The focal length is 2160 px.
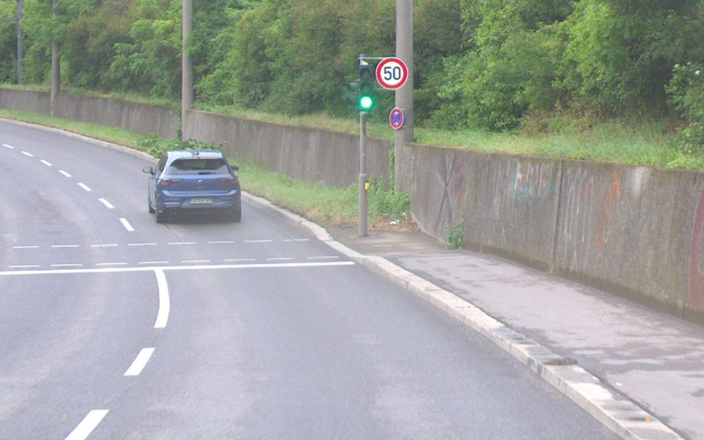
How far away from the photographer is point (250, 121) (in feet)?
208

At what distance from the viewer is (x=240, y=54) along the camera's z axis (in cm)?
7120

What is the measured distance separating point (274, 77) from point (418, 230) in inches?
1071

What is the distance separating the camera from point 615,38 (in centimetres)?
3233

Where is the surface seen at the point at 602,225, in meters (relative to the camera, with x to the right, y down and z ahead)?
(3.15, 0.07, 27.19)

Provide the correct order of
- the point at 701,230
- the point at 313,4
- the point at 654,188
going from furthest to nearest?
the point at 313,4 > the point at 654,188 > the point at 701,230

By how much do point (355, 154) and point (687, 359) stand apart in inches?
1306

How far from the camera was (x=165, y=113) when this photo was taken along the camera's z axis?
79883 millimetres

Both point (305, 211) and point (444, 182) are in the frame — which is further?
point (305, 211)

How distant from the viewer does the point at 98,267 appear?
33.1 metres

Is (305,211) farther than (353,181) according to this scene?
No

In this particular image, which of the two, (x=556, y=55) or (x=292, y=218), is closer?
(x=556, y=55)

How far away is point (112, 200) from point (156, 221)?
5.42 metres

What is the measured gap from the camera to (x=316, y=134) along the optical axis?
178 feet

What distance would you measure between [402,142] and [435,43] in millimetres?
3259

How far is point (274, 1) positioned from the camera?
6252 cm

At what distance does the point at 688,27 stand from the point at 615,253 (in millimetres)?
3274

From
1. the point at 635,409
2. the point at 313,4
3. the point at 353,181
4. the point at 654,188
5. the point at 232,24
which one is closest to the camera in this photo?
the point at 635,409

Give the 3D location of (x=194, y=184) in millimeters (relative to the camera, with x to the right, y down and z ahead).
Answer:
(-3148, -704, 43464)

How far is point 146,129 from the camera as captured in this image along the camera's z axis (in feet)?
258

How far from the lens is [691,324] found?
2021 centimetres

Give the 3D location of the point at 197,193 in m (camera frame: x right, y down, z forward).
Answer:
(-3.10, -0.52, 43.52)

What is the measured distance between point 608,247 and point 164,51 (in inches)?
1969
